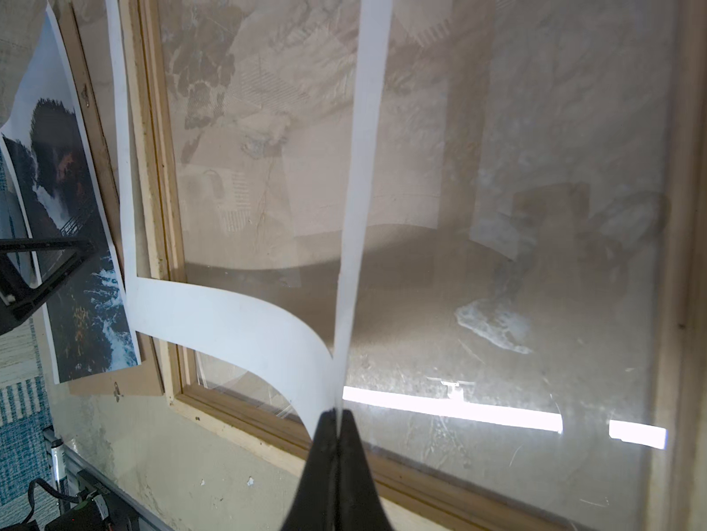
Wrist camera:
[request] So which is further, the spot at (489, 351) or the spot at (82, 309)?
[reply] The spot at (82, 309).
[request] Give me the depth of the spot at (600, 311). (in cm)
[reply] 12.1 cm.
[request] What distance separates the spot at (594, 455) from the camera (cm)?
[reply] 12.9 cm.
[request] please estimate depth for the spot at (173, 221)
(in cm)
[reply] 24.6 cm.
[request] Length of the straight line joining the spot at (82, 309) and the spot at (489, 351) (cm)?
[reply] 49.4 cm.
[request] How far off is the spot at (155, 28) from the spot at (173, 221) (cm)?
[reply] 14.5 cm.
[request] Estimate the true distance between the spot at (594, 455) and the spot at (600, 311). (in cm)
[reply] 5.7 cm.
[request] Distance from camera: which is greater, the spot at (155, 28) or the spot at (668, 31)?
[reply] The spot at (155, 28).
